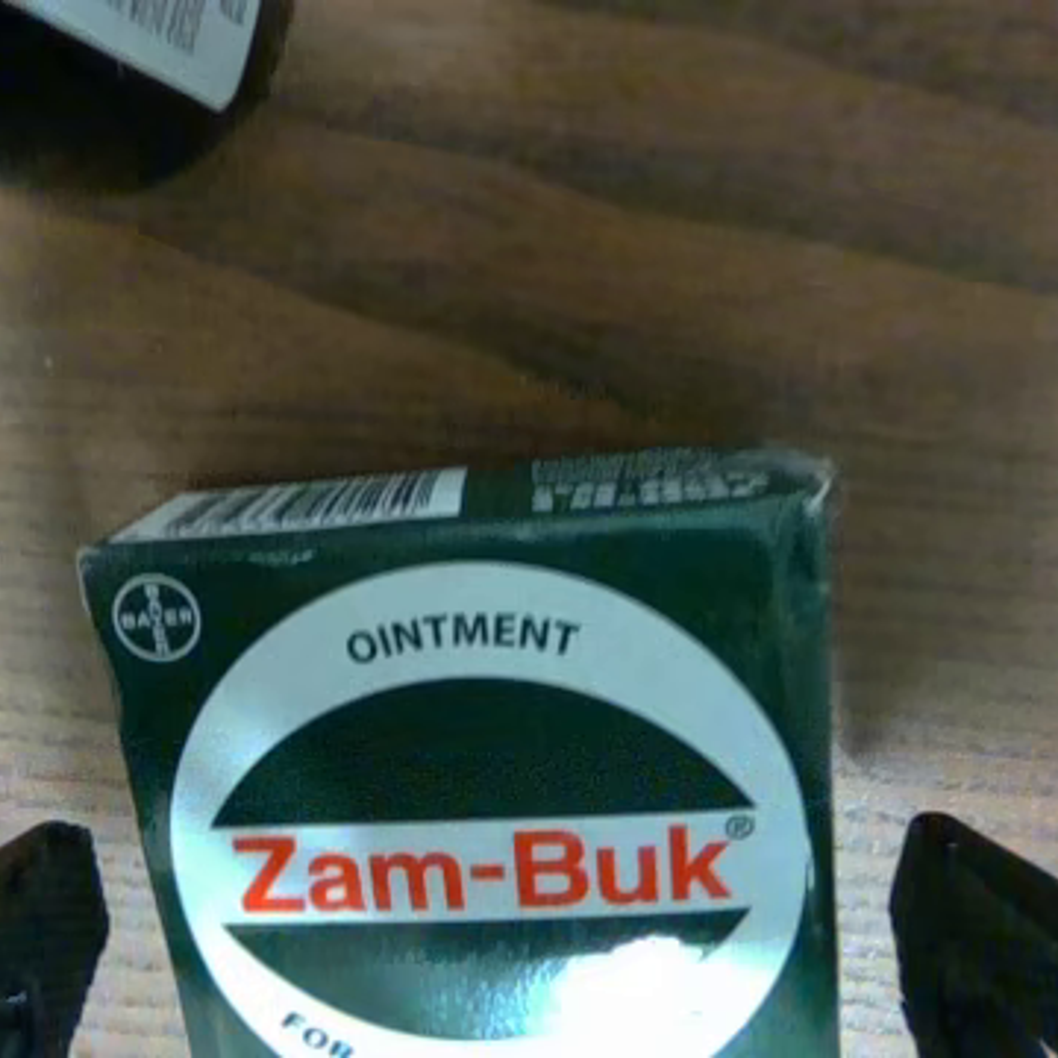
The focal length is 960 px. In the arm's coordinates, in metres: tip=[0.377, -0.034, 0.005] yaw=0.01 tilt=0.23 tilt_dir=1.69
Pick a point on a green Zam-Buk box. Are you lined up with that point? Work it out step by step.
Green Zam-Buk box: pixel (477, 724)
Going straight down, the gripper lands at: (464, 869)
Error right in the image ≈ 0.001 m
Error up in the image ≈ 0.020 m
Image right, in the arm's axes = (cos(yaw), sin(yaw)) = (cos(0.01), sin(0.01)) = (1.000, 0.010)
Image up, in the arm's axes = (-sin(yaw), cos(yaw)) = (-0.010, 1.000)
Move = error right * image right + error up * image up = 0.001 * (1.000, 0.010) + 0.020 * (-0.010, 1.000) = (0.001, 0.020) m
New position = tip + move = (0.377, -0.034) + (0.001, 0.020) = (0.378, -0.014) m
Length of the move = sqrt(0.001^2 + 0.020^2) = 0.02002 m
Lined up (within 0.02 m)? 0.02002 >= 0.02, so no
